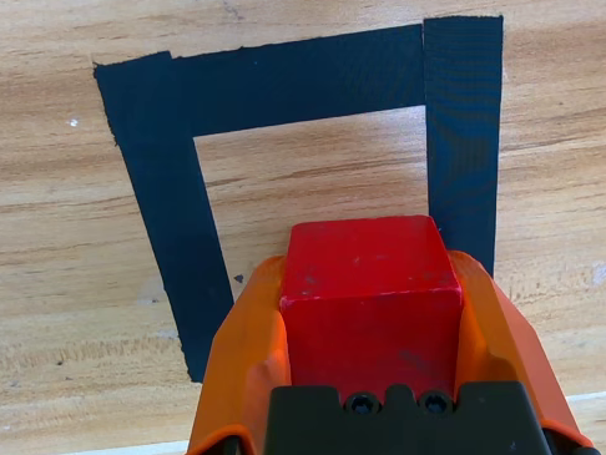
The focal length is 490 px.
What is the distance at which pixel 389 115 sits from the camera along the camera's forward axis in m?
0.130

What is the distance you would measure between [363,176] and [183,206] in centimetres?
5.1

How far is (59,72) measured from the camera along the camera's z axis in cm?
12.8

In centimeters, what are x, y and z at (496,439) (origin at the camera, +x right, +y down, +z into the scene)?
(2.8, 3.1, 6.8)

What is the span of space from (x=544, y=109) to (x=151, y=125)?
0.343 ft

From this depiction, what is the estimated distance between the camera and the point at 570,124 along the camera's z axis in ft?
0.424

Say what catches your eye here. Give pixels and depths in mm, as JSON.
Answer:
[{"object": "red cube", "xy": [372, 304], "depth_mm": 109}, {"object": "black tape square", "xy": [298, 79], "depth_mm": 127}]

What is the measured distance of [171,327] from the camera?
0.159 m

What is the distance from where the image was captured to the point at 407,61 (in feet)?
0.407

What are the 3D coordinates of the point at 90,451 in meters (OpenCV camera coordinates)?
(-0.078, 0.083, 0.183)

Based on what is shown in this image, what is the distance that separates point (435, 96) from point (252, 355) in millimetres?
80

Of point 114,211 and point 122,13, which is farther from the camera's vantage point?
point 114,211

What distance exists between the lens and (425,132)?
132 millimetres

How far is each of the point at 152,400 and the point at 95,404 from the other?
2.0cm

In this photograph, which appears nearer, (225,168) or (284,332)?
(284,332)

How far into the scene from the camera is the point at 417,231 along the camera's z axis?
0.131m

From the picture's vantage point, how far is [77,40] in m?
0.124

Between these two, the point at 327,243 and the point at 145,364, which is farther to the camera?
the point at 145,364
